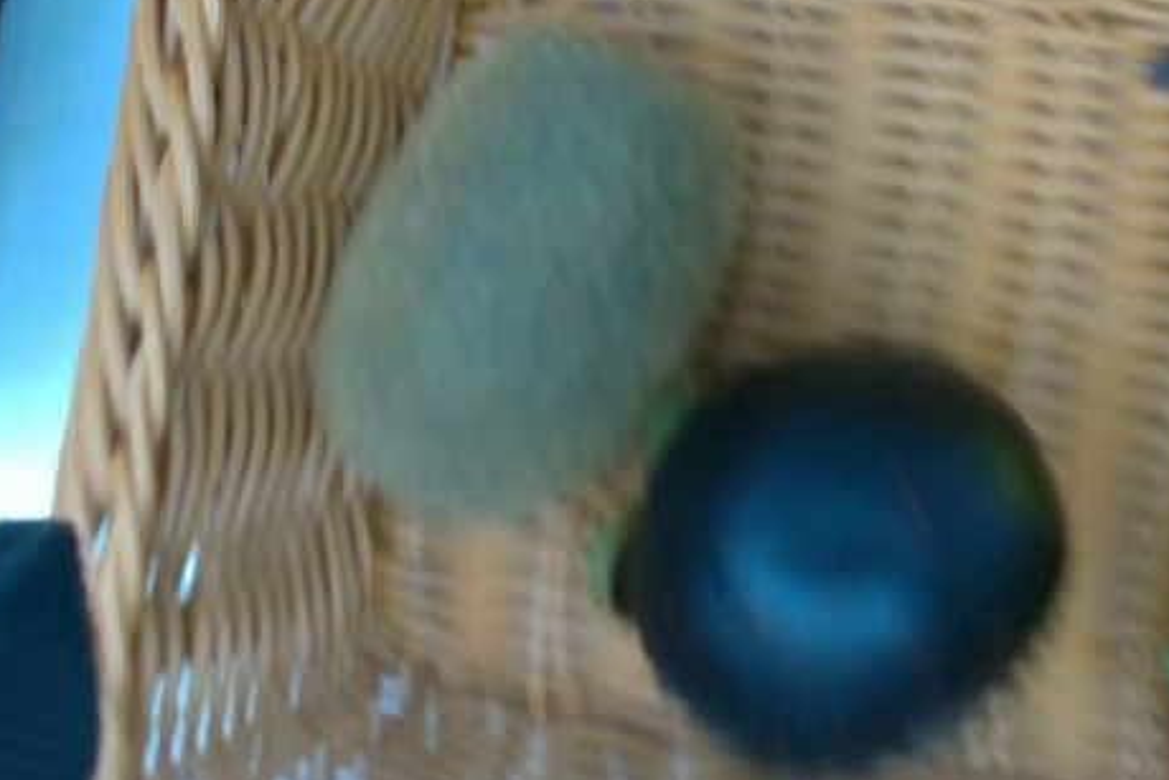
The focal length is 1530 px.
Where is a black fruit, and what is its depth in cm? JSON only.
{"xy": [844, 552], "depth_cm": 19.9}
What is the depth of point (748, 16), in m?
0.28
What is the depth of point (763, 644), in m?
0.20
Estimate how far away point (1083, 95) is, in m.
0.28
